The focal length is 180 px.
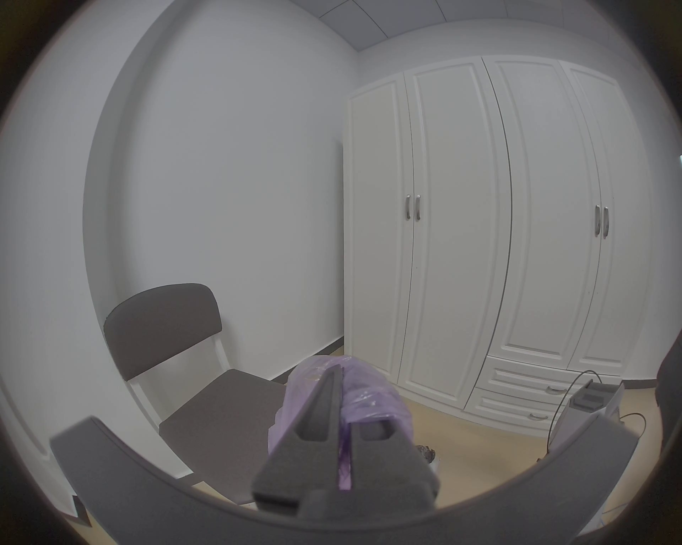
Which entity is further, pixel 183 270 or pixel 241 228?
pixel 241 228

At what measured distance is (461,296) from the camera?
2.227ft

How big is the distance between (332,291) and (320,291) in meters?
0.121

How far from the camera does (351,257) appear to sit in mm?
1008

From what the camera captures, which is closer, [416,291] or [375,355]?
[416,291]

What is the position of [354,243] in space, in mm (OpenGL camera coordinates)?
(77, 157, -980)

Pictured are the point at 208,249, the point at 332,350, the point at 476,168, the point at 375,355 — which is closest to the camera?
the point at 476,168

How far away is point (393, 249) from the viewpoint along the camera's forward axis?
848mm

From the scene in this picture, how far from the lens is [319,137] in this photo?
1.060 metres

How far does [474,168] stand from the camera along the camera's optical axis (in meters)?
0.559

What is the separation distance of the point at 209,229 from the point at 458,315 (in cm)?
113.1

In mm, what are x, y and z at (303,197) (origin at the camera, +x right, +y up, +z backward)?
(-220, 449, -1043)

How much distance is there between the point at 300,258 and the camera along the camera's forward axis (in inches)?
42.70

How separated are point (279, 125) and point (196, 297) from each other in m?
0.971

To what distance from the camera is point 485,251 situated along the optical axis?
59.4 centimetres

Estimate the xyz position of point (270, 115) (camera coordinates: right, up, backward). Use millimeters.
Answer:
(-381, 855, -770)

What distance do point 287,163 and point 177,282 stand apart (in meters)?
0.817

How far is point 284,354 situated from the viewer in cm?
105.1

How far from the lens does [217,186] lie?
66.6 centimetres

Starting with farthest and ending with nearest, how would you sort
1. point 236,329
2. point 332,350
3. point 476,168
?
point 332,350, point 236,329, point 476,168

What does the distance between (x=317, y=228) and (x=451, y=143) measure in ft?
2.851

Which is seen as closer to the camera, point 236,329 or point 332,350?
point 236,329

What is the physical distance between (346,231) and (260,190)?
490mm
